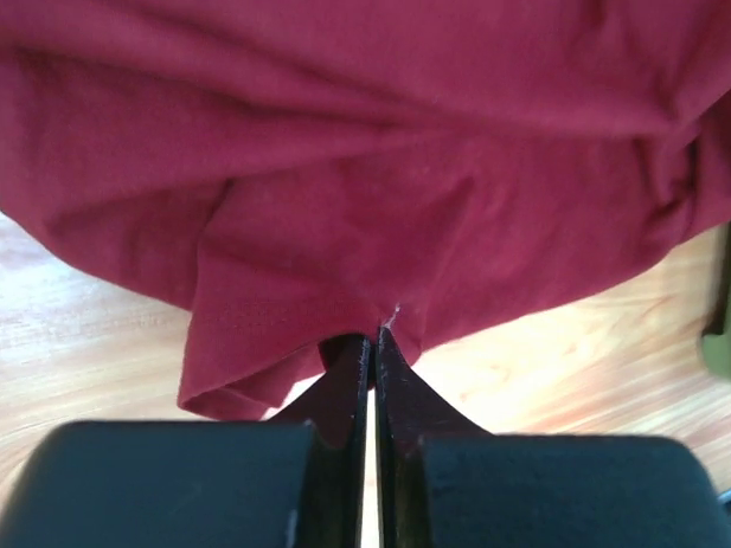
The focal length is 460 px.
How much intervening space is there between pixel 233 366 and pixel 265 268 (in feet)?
0.125

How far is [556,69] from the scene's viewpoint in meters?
0.191

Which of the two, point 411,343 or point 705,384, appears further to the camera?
point 705,384

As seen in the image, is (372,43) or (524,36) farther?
(524,36)

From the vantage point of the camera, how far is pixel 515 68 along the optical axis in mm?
182

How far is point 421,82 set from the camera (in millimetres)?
165

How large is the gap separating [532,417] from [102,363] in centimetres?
22.4

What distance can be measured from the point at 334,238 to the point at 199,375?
72 mm

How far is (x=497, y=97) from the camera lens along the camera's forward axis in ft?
0.583

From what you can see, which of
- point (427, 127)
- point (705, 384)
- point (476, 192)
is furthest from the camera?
point (705, 384)

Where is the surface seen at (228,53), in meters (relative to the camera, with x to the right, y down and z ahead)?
(-0.042, -0.068, 0.143)

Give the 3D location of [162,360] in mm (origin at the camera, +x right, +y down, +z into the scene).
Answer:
(-79, 34, 182)

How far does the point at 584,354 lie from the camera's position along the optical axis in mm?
274

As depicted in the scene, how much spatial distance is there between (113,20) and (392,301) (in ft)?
0.435

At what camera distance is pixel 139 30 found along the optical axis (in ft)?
0.434

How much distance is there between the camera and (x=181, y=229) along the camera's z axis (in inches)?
6.59

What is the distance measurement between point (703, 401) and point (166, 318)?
0.372 metres

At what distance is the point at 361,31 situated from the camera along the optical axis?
0.504 ft

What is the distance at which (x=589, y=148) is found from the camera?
0.232 meters

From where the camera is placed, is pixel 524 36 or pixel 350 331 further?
pixel 524 36

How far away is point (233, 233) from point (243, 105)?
4.4 centimetres

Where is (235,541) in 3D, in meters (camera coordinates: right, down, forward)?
(-0.008, 0.017, 0.028)

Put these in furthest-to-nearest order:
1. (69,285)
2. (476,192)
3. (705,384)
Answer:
(705,384) → (476,192) → (69,285)
